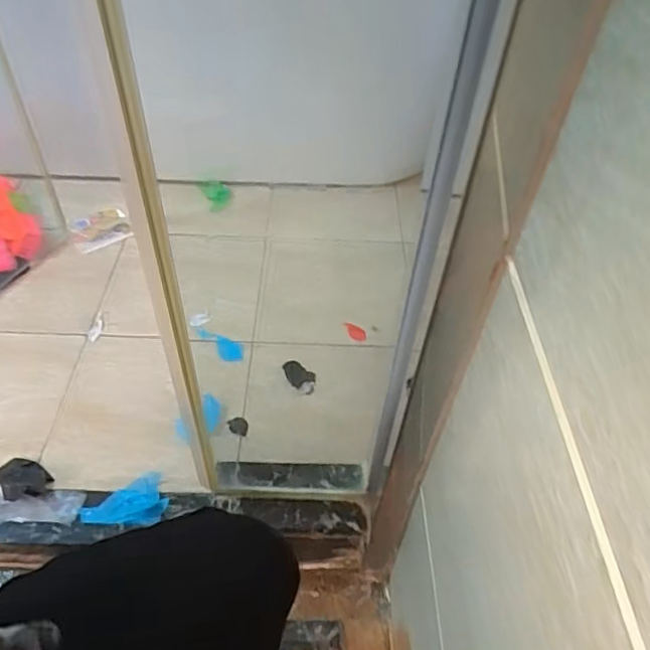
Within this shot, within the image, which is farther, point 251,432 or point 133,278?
point 133,278

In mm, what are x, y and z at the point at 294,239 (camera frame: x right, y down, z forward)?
(-66, -183, 1219)

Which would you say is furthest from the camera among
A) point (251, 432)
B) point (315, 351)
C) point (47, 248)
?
point (47, 248)

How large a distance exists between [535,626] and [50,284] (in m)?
1.04

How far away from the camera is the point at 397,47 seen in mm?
794

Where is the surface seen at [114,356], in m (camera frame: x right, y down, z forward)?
(-0.373, 0.056, 1.003)

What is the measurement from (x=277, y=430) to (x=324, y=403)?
0.296ft

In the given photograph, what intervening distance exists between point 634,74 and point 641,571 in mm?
189

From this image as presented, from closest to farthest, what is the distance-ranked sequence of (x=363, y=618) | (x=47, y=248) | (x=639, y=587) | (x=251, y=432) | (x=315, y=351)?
(x=639, y=587)
(x=363, y=618)
(x=251, y=432)
(x=315, y=351)
(x=47, y=248)

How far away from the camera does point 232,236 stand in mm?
1241

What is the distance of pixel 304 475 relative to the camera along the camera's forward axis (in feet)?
2.41

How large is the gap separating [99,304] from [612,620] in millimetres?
1018

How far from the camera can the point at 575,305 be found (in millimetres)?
261

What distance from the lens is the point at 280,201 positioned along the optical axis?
4.405ft

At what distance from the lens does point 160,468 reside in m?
0.84

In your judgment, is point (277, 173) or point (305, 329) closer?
point (305, 329)

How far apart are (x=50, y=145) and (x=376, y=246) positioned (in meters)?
0.71

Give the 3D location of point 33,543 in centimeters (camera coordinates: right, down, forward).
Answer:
(-37.7, 28.3, 73.5)

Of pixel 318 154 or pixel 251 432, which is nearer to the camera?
pixel 251 432

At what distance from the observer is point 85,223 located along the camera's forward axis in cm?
124.5

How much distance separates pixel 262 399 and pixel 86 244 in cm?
55.1

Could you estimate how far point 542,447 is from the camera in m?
0.29

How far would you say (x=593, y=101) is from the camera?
0.25 meters
